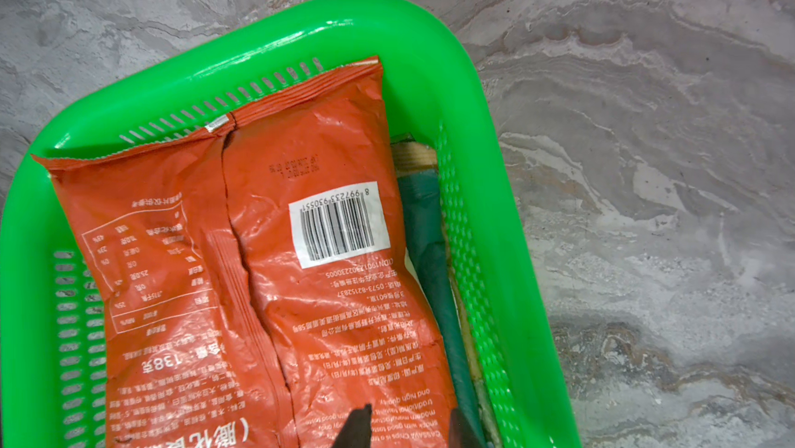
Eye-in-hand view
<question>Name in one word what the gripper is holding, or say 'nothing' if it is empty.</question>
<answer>Nothing</answer>
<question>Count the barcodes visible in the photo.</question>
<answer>One barcode</answer>
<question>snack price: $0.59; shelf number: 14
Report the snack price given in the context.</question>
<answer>$0.59</answer>
<question>Would you say the basket @ (272, 33) is left or right of the gripper? Reply in plain English.</question>
<answer>With respect to the fingers, the basket @ (272, 33) is located on the left.</answer>
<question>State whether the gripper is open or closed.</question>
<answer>The gripper is open.</answer>
